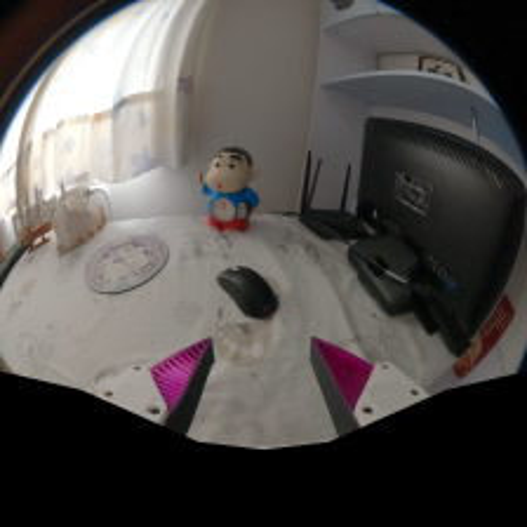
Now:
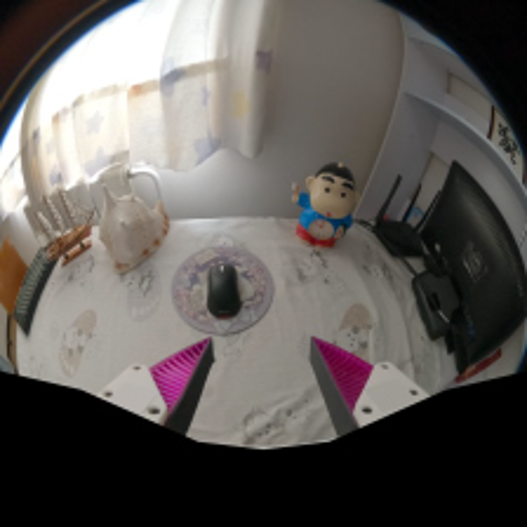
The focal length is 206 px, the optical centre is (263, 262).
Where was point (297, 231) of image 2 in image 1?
[208, 221]
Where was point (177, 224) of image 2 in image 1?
[112, 224]
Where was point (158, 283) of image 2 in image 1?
[80, 259]
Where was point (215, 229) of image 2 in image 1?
[137, 225]
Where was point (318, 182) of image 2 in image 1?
[213, 163]
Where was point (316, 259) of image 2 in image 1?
[221, 241]
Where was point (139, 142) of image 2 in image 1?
[96, 160]
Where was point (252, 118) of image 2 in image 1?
[176, 133]
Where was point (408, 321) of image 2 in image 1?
[344, 295]
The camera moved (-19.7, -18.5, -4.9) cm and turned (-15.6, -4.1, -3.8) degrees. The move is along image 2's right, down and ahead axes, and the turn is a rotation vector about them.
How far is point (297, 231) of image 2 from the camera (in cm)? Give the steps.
Same point in image 1: (208, 221)
Lens distortion: small
With the camera's turn undone = (208, 221) rotated by (15.6, 4.1, 3.8) degrees = (224, 155)
Parallax in y = 155 - 231 = -76 px
Pixels from centre = 155 - 262 = -107 px
Depth = (focal length * move down - pixels from centre * move ahead) / parallax = (206 * (-18.5) - (-107) * (-4.9)) / (-76) = (-3811 - 524.3) / (-76) = -4335.3 / (-76) = 57.0 cm
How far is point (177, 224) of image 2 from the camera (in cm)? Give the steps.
Same point in image 1: (112, 224)
Lens distortion: too large to triangulate
Estimated depth ~ 54.7 cm
